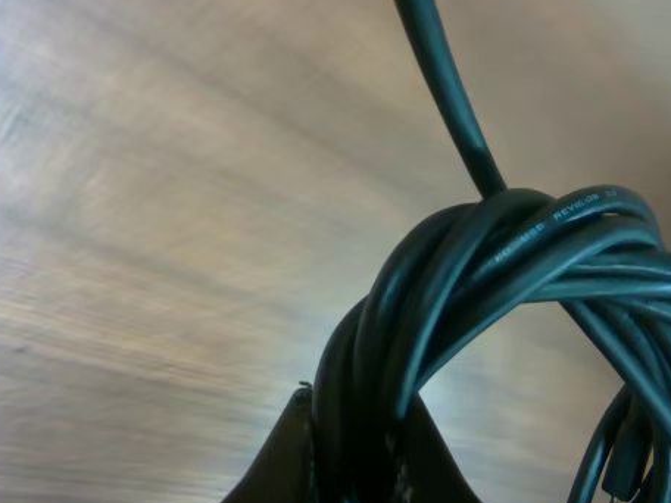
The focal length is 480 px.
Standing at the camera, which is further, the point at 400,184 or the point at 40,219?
the point at 400,184

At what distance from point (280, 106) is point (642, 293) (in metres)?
0.23

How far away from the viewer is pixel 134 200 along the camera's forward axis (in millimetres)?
248

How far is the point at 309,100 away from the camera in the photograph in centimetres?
29.0

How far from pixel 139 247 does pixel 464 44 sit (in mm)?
265

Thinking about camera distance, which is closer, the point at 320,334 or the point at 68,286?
the point at 68,286

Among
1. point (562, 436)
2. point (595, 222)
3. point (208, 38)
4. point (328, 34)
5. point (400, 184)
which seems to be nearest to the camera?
point (595, 222)

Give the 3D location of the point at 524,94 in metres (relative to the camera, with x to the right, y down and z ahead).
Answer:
(0.154, -0.127, 0.378)

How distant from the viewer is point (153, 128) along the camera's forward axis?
25.0 cm

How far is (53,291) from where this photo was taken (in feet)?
0.77

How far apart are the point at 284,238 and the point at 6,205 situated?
13.7 centimetres

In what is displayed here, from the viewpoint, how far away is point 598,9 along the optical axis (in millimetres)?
401

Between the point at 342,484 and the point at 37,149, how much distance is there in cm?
22.1

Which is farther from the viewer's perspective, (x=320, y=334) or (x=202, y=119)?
(x=320, y=334)

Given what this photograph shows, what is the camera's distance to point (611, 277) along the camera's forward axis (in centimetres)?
9.4

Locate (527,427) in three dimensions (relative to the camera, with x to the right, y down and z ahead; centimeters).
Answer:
(16.7, 15.3, 40.7)

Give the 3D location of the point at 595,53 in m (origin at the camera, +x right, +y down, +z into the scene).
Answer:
(0.236, -0.180, 0.418)

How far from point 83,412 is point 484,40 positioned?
0.36 meters

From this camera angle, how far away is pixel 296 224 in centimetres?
29.1

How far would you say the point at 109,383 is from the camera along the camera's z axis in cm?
24.8

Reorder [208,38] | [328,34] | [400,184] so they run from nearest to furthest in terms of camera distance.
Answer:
1. [208,38]
2. [328,34]
3. [400,184]

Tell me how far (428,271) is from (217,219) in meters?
0.20

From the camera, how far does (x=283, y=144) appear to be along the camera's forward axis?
28.4 centimetres
